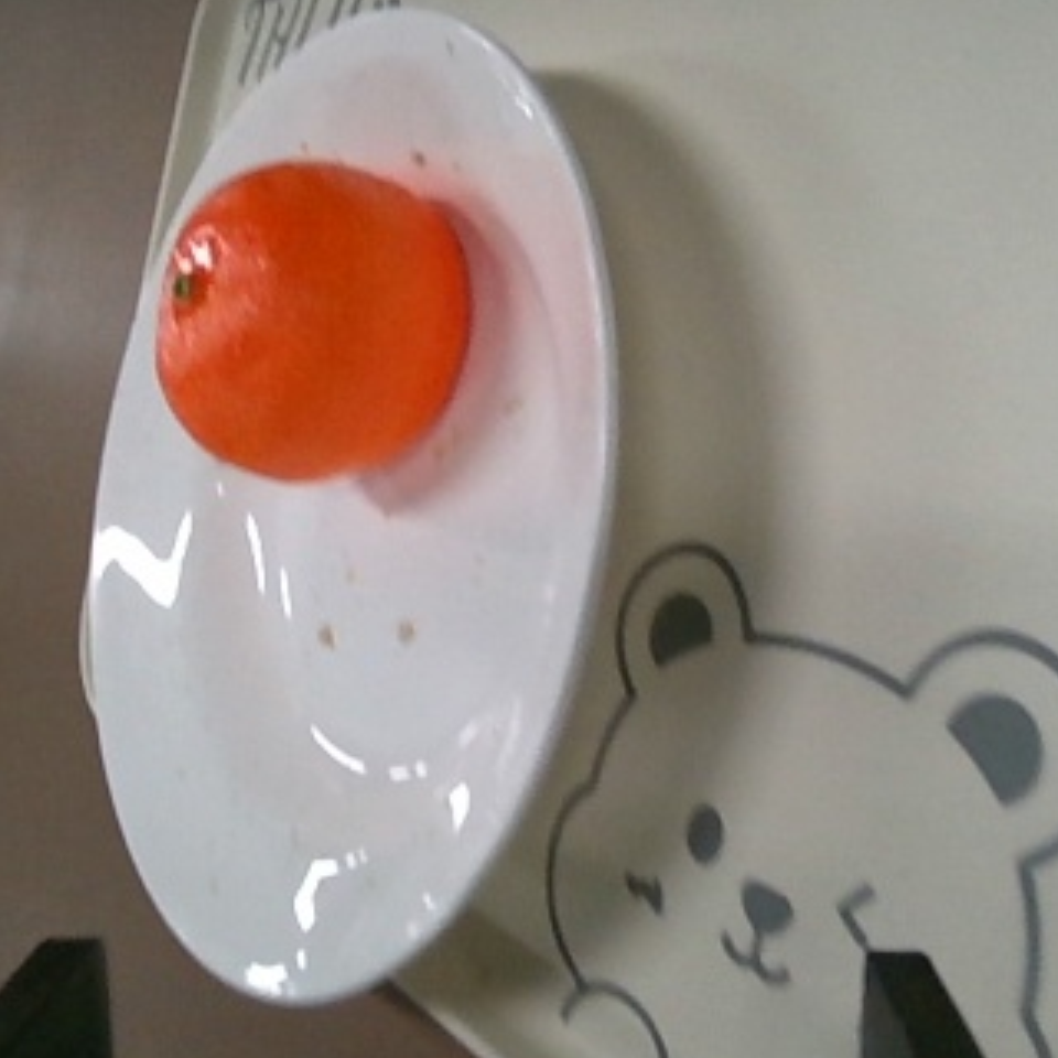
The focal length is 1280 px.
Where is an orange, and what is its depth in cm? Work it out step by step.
Location: (315, 315)
Edges: (312, 163), (312, 477)
Span in pixels = 477 - 163 = 314 px
Real span: about 6.8 cm
Depth = focal length * real span / span in pixels = 1280 * 6.8 / 314 = 27.7 cm
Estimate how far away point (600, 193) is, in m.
0.277
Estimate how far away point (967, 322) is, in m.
0.205
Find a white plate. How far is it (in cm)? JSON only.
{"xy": [328, 662], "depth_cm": 33.7}
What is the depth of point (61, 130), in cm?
55.7
